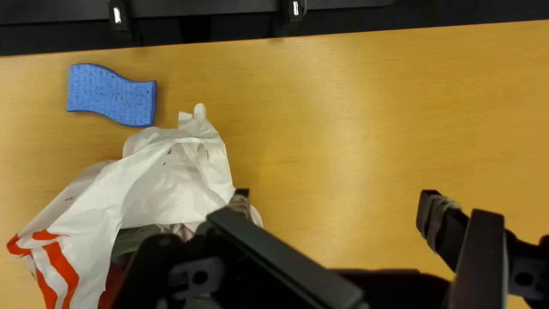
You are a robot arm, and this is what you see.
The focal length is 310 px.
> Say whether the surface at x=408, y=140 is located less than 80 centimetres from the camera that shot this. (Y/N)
Y
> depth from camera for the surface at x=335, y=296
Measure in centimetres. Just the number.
7
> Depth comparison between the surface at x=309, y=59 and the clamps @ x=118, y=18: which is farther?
surface at x=309, y=59
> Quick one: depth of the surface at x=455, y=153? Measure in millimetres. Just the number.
605
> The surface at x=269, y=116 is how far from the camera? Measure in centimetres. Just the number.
52
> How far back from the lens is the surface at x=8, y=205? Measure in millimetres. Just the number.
447
